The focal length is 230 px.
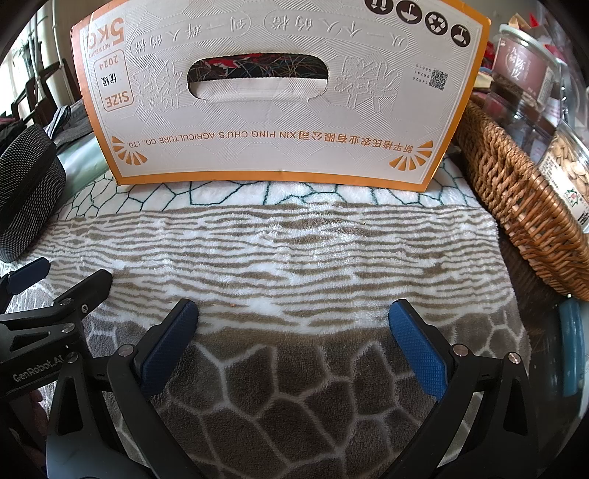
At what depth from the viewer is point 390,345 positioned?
0.097 meters

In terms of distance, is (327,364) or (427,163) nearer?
(327,364)

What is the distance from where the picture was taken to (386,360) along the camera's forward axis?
0.093 metres

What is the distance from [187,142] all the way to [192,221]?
55mm

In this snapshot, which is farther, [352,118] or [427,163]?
[427,163]

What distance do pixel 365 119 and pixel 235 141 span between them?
0.273 feet

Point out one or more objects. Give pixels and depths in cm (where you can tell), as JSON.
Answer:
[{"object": "orange-and-white cardboard box", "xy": [280, 103], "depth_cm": 11.4}, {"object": "black mesh zip case", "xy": [26, 192]}, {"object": "blanket", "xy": [295, 251], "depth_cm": 13.1}, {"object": "wicker basket", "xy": [523, 199]}]

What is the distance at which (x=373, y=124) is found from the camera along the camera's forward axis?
122mm

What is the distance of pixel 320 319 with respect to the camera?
0.351ft

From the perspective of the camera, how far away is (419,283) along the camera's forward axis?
11.7 cm

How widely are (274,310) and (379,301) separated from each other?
0.055 meters

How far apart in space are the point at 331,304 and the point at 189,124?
13.6 centimetres

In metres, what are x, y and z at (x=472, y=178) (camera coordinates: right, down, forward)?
(0.176, -0.058, 0.167)

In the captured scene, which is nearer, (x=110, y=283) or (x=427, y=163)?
(x=110, y=283)

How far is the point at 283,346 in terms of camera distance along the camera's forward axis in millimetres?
99

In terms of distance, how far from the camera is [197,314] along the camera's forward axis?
4.15 inches

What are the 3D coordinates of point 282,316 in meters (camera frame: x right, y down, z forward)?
(-0.005, 0.040, 0.108)

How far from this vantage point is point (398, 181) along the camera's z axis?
0.516ft
